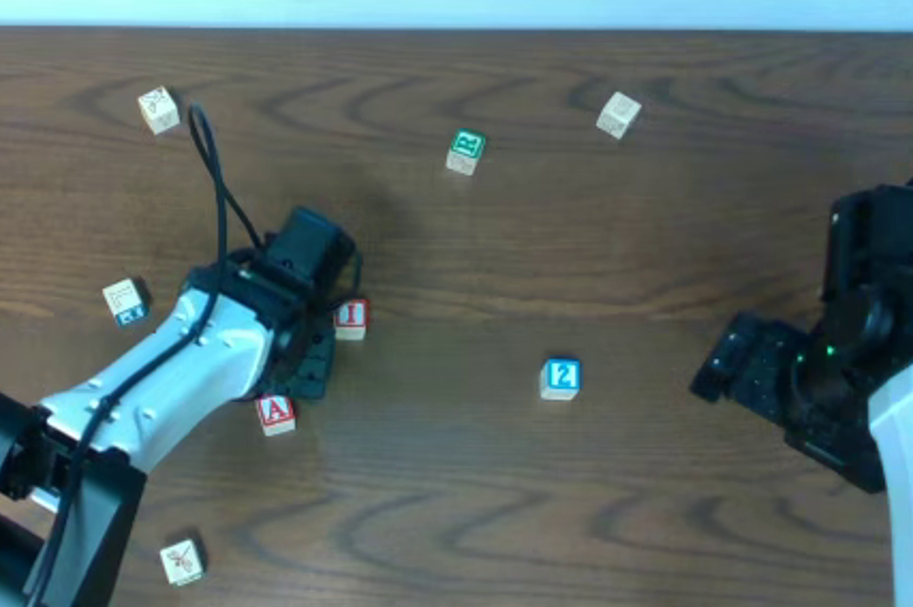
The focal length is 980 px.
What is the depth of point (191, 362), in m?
0.56
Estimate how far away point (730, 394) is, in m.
0.66
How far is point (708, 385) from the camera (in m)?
0.69
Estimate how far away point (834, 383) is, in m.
0.57
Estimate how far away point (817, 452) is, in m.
0.65
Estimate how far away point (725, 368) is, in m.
0.69
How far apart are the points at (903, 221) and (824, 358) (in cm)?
8.7
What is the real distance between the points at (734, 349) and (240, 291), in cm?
34.9
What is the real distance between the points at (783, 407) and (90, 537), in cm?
45.9
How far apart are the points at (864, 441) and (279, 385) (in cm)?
43.5
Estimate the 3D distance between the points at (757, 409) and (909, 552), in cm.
20.8
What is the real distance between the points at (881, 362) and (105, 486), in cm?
39.2
